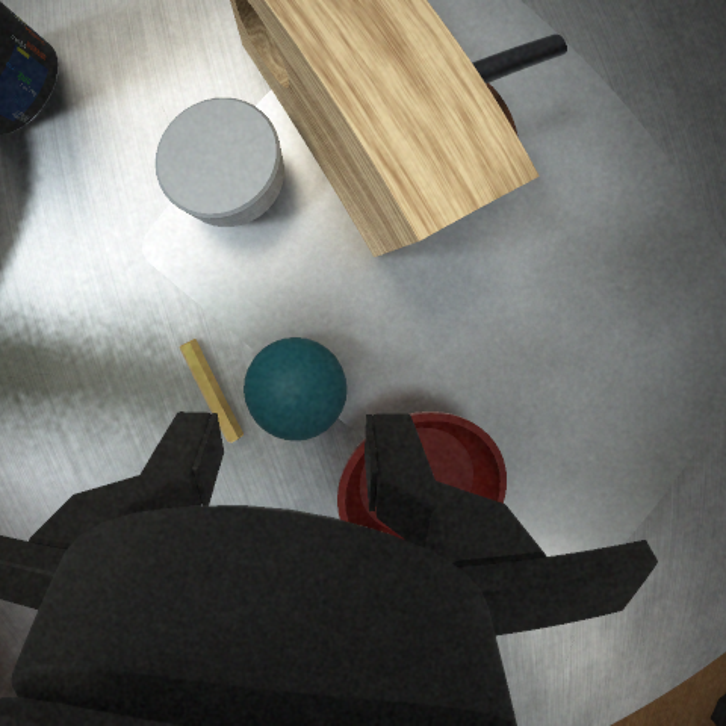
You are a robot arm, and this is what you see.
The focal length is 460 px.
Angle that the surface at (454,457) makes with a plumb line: 90°
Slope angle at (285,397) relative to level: 10°
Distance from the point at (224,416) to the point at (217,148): 4 inches
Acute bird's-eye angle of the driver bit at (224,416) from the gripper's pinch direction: 66°
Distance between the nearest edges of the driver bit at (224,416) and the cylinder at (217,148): 2 inches
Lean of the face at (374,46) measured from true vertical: 90°
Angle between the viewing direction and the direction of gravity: 12°
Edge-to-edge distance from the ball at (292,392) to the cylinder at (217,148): 2 inches
